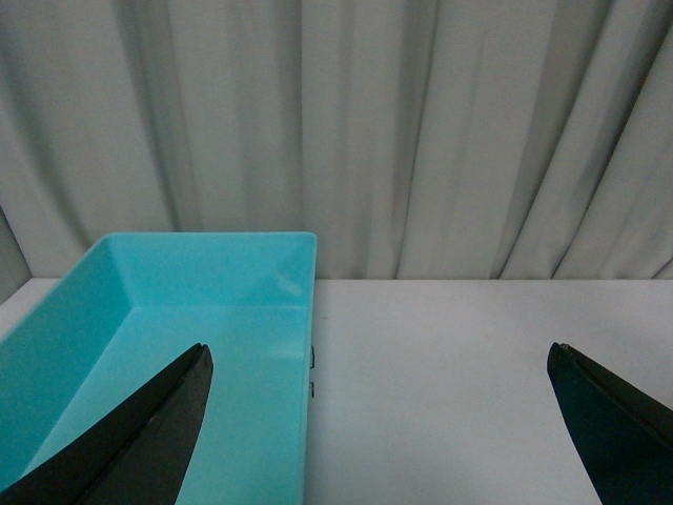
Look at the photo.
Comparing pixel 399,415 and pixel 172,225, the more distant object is pixel 172,225.
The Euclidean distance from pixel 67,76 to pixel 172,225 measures 186 millimeters.
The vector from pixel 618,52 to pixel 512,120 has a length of 114 millimeters.
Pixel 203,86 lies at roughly 425 millimeters from the camera.
